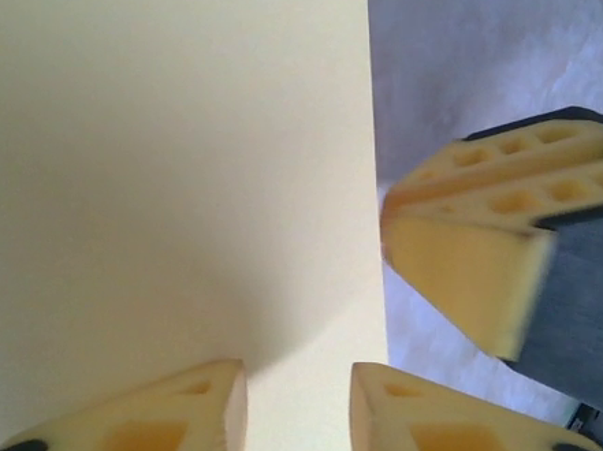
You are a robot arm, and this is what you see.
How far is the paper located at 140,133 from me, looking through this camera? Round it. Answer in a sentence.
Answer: From the look of it, the paper located at 140,133 is 9cm from the camera.
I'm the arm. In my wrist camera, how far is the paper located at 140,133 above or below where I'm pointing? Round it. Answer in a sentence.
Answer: For the arm to point straight at the paper located at 140,133, its up/down shift in the gripper's own frame is 4cm up.
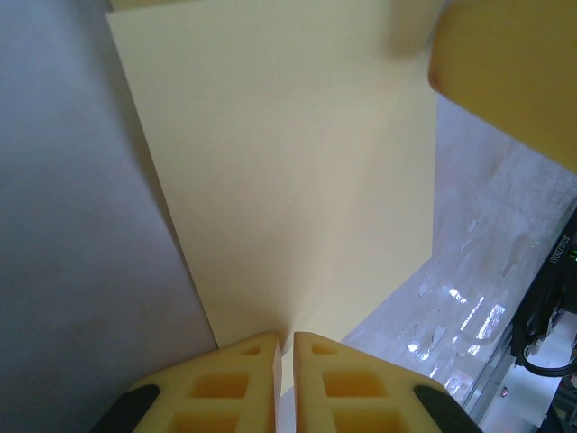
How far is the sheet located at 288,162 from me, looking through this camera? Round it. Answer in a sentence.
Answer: From the look of it, the sheet located at 288,162 is 8cm from the camera.
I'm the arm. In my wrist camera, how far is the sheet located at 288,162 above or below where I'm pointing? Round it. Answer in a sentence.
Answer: For the arm to point straight at the sheet located at 288,162, its up/down shift in the gripper's own frame is 5cm up.
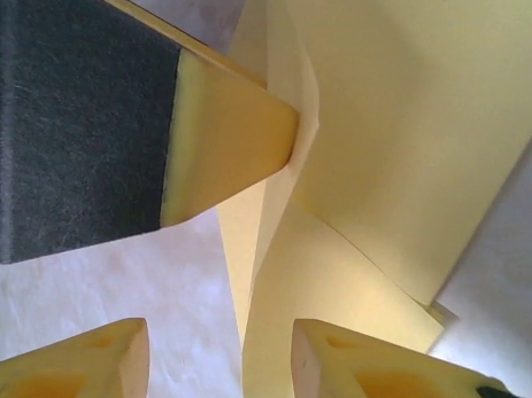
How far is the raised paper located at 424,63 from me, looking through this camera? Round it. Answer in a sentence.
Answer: From the look of it, the raised paper located at 424,63 is 11cm from the camera.
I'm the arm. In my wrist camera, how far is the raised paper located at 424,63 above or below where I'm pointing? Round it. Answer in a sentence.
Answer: For the arm to point straight at the raised paper located at 424,63, its up/down shift in the gripper's own frame is 5cm up.
